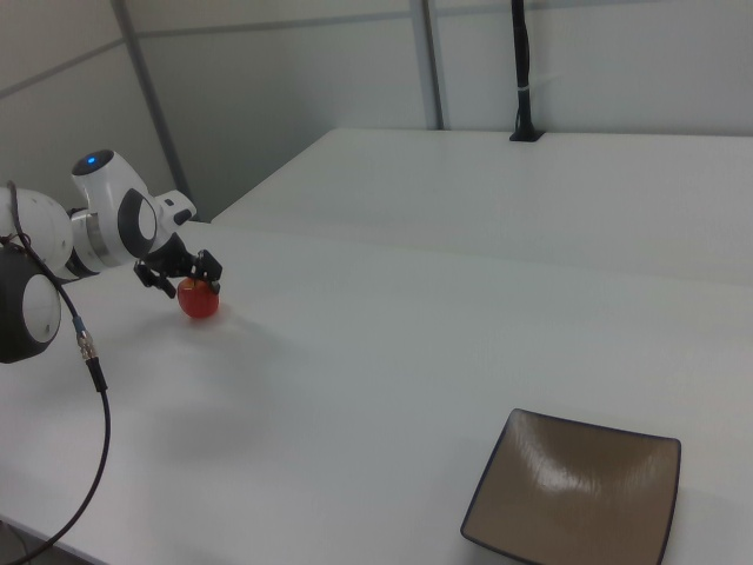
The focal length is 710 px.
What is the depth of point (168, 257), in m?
1.237
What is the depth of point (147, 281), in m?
1.328
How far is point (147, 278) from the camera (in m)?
1.320
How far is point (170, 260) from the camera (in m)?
1.242
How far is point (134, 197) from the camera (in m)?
1.099
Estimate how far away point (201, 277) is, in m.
1.303
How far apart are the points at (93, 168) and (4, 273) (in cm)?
43.2
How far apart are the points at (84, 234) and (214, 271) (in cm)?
28.8
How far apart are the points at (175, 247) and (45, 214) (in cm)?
41.7
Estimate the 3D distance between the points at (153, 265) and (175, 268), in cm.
4.8
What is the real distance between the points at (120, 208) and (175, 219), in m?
0.149
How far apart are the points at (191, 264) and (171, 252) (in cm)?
5.3
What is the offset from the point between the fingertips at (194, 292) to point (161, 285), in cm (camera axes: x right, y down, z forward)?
-5.4, -1.4, -3.1
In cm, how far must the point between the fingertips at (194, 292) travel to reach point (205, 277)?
7.4
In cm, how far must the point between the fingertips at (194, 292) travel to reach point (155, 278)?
7.6
